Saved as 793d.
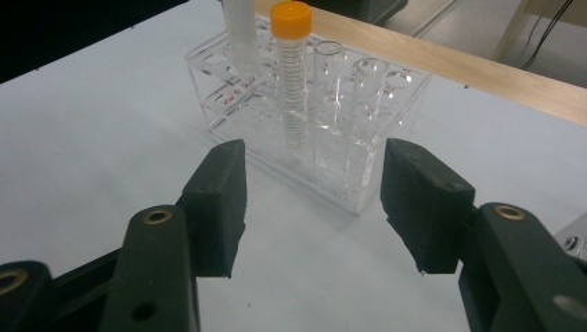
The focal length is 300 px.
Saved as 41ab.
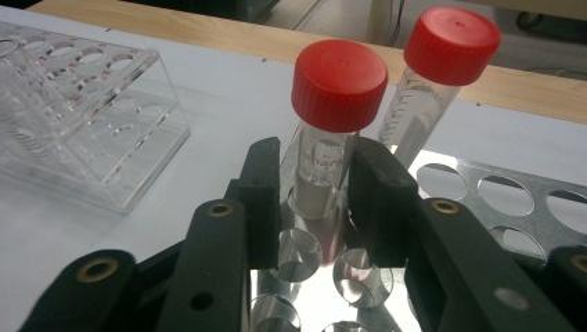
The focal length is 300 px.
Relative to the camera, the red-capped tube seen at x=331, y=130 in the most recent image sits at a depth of 0.061m.
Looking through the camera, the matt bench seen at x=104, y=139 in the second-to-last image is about 0.269m away.
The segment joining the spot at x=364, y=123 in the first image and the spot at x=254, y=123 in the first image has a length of 0.097m.
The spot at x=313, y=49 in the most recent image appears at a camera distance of 0.061m.
